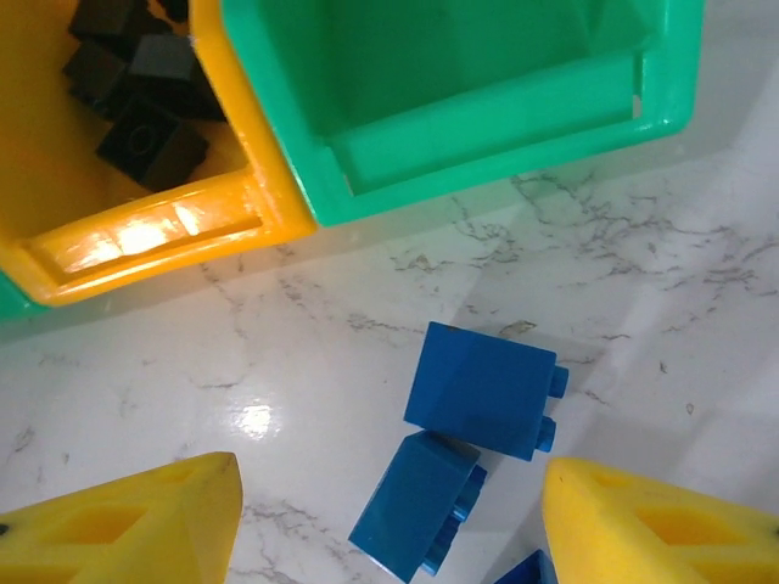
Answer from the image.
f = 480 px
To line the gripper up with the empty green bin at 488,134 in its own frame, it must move 6 centimeters up.
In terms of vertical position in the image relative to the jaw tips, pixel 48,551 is further down.
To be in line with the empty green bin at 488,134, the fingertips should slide 3 centimeters right.
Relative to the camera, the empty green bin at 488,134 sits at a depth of 15 centimeters.
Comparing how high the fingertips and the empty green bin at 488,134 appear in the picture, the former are lower.
